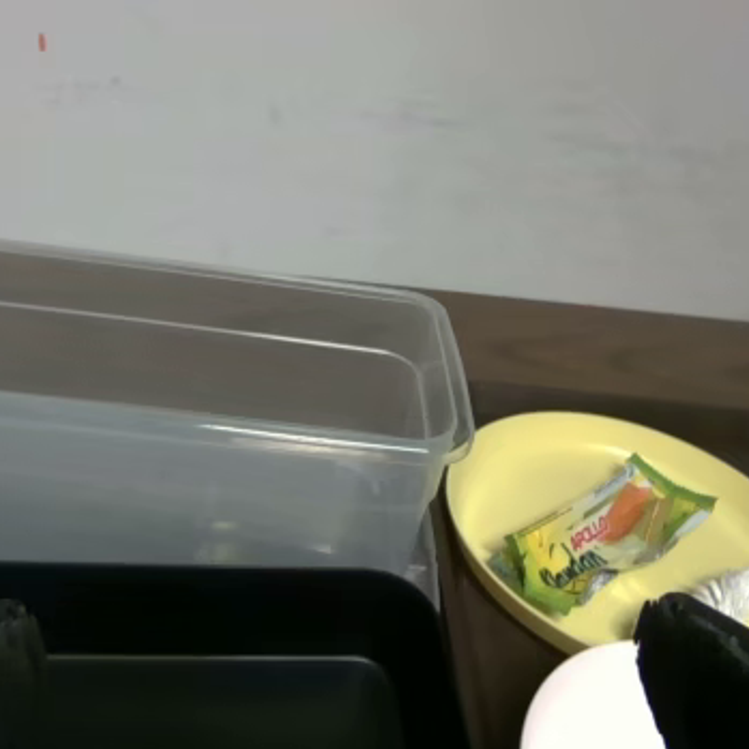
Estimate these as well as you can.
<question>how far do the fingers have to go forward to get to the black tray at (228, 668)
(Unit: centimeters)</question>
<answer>Something like 12.4 centimeters.</answer>
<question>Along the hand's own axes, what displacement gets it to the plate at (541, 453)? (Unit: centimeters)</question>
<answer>Move 11.9 centimeters to the right, 13.9 centimeters down and 27.4 centimeters forward.</answer>
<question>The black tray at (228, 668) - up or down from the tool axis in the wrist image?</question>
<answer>Down, in the image.</answer>
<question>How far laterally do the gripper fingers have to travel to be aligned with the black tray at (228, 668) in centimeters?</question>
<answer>4.1 centimeters to the left, roughly.</answer>
